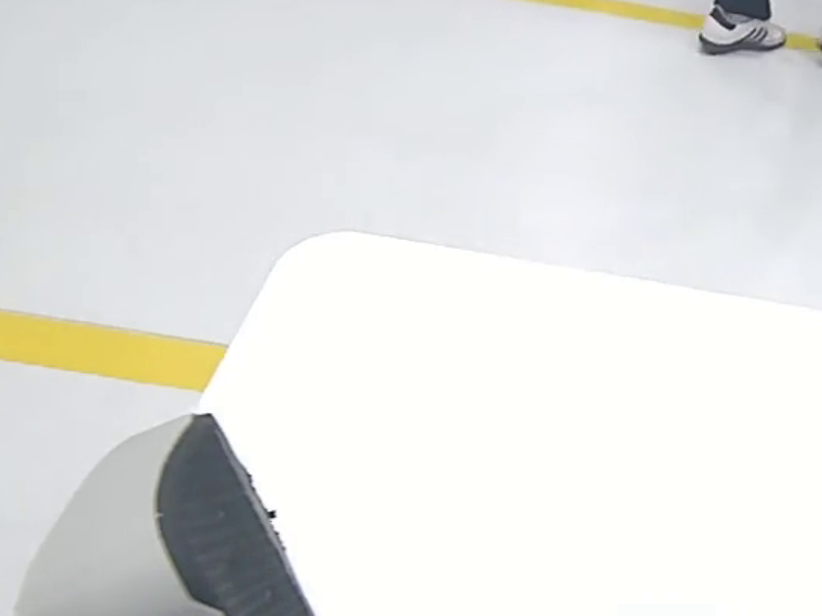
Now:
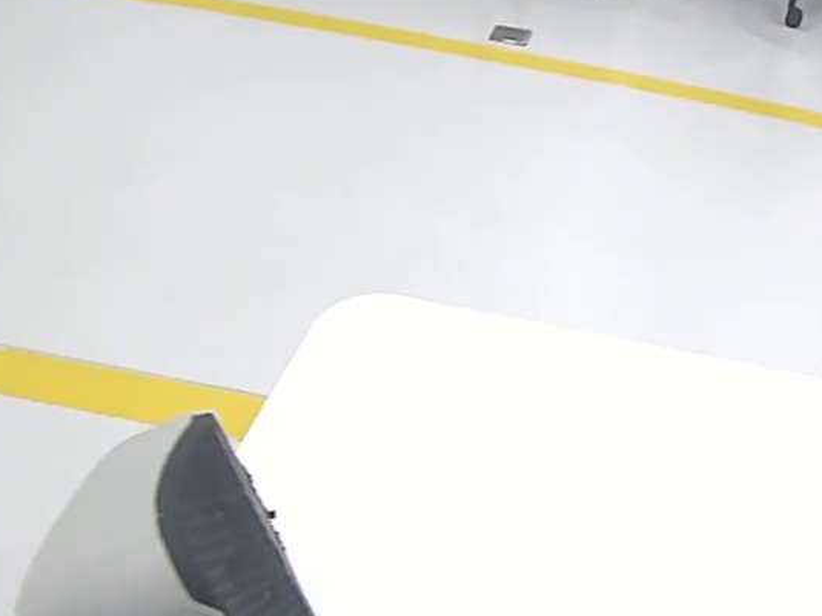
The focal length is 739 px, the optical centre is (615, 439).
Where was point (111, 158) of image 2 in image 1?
[70, 106]
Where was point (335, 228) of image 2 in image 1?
[307, 171]
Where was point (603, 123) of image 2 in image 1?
[582, 53]
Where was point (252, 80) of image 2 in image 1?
[213, 18]
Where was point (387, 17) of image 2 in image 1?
out of view
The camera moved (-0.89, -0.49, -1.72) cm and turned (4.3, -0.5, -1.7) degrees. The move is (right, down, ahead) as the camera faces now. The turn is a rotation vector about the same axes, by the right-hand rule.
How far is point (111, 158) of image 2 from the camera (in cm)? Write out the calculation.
In image 1: (70, 106)
Lens distortion: too large to triangulate
Depth by eye ≈ 159.9 cm
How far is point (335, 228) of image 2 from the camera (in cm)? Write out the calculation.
In image 1: (307, 171)
Lens distortion: small
Corrected for the turn = (307, 171) rotated by (-4.3, 0.5, 1.7) degrees = (329, 224)
Disparity in x = 329 - 335 = -6 px, too small to triangulate
Depth by eye ≈ 155.1 cm
